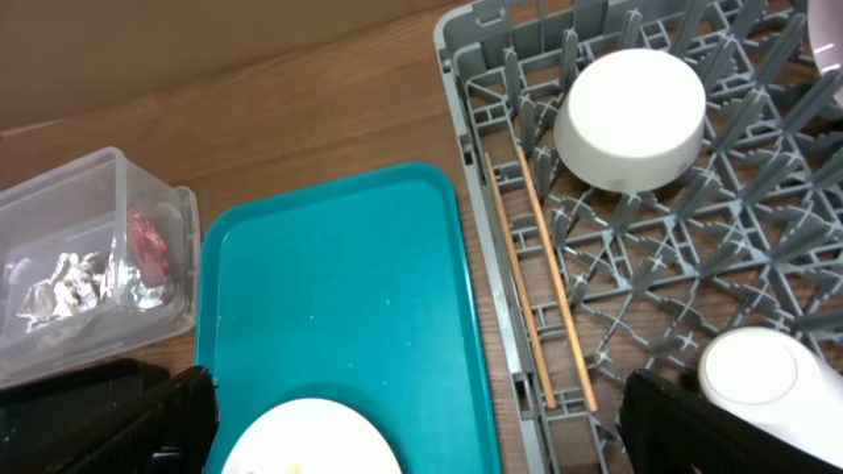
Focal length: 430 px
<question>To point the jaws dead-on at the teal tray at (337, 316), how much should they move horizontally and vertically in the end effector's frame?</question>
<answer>left: 8.4 cm, then down: 18.7 cm</answer>
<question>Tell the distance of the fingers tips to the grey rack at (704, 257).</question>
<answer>35.5 cm</answer>
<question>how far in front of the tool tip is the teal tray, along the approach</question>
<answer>29.2 cm</answer>
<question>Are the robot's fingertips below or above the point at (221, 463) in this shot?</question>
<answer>above</answer>
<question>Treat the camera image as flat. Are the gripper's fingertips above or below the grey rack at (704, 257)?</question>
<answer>below</answer>
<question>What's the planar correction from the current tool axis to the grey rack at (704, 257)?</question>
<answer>right: 23.8 cm, then down: 9.3 cm</answer>
